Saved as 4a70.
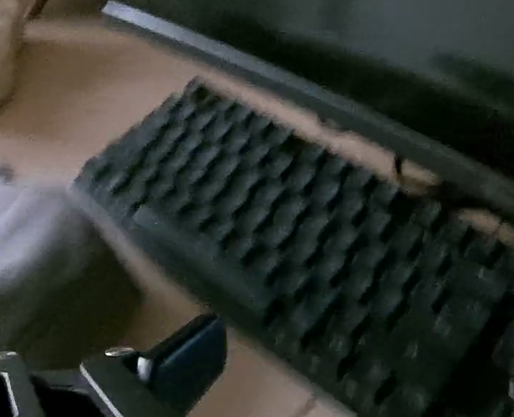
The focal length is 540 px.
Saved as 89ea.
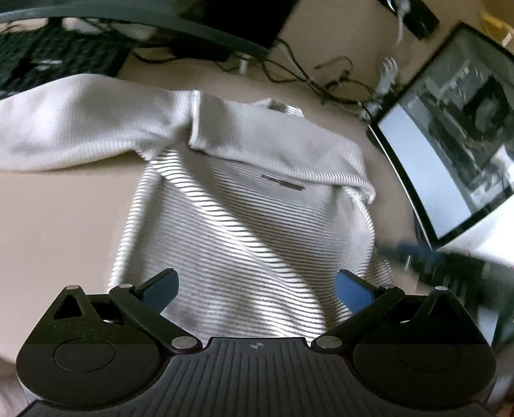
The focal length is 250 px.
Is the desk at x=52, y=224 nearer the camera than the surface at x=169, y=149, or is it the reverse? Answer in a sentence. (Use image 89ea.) The nearer to the camera, of the desk at x=52, y=224 and the surface at x=169, y=149, is the desk at x=52, y=224.
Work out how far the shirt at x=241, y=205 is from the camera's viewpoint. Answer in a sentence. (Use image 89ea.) Along the camera's viewing axis, the shirt at x=241, y=205 is 0.23 m out.
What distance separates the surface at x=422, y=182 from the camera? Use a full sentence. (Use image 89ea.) The distance from the camera to the surface at x=422, y=182 comes out to 0.39 m.
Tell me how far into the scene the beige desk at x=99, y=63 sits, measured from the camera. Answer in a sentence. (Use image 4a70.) Measured from the camera, the beige desk at x=99, y=63 is 0.56 m away.
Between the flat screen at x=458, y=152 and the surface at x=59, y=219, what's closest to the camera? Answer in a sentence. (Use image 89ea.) Comparing the flat screen at x=458, y=152 with the surface at x=59, y=219, the nearer to the camera is the surface at x=59, y=219.
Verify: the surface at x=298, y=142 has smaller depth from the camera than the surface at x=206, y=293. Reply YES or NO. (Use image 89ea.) NO
